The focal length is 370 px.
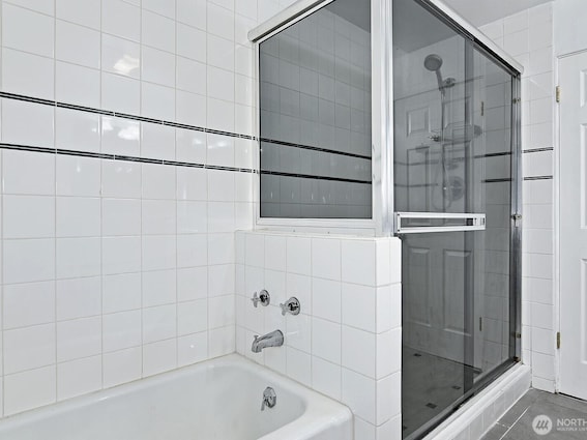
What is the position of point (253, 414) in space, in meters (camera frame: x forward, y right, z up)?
(1.68, -0.18, -0.87)

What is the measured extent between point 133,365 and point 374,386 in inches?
40.4

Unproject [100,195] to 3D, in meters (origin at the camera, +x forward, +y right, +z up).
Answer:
(1.53, -0.78, 0.10)

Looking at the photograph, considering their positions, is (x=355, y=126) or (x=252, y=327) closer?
(x=355, y=126)

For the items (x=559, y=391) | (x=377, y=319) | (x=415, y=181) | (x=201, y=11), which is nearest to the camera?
(x=377, y=319)

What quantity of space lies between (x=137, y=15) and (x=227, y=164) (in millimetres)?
750

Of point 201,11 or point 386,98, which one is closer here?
point 386,98

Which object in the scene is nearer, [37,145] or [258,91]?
[37,145]

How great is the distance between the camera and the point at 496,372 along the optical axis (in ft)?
7.07

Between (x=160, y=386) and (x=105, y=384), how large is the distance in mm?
221

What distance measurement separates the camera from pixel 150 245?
1.67 metres

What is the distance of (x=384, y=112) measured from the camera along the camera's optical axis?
1.39 m

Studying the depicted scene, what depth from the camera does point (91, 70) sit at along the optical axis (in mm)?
1508

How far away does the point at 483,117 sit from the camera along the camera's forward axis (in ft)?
6.75

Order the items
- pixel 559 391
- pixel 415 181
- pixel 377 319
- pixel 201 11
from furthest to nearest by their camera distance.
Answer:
pixel 559 391 > pixel 201 11 > pixel 415 181 > pixel 377 319

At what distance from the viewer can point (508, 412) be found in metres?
2.07

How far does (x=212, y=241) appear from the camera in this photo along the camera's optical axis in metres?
1.87

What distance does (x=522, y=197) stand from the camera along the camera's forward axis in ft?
7.99

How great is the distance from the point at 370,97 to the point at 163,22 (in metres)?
1.02

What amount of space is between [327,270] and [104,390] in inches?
40.7

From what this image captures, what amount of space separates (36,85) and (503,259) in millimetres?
2520

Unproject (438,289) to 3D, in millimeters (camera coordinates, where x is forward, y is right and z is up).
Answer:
(1675, 653, -312)

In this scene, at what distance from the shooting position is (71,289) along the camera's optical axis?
4.82 feet
